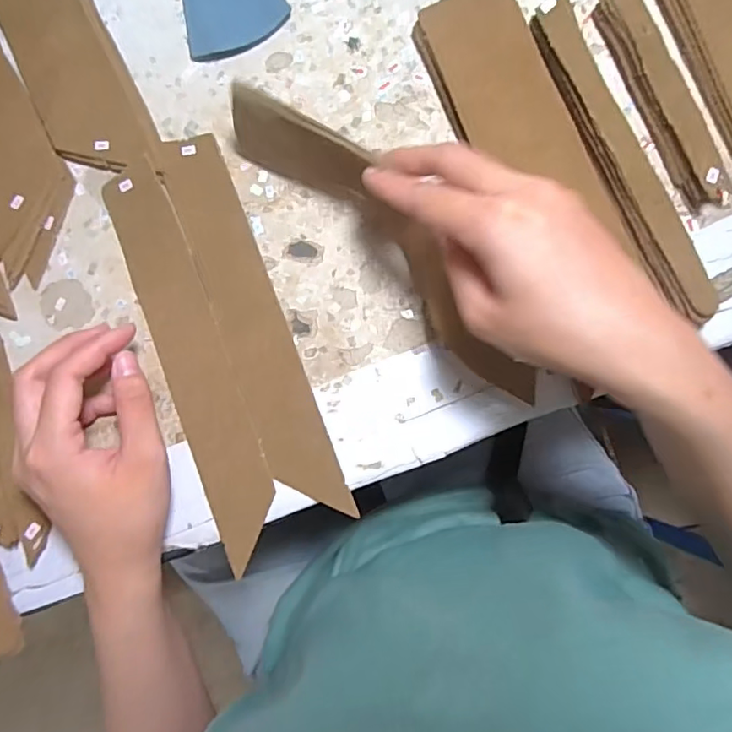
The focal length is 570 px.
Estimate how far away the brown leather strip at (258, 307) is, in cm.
33.6
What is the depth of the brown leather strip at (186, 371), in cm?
33.4
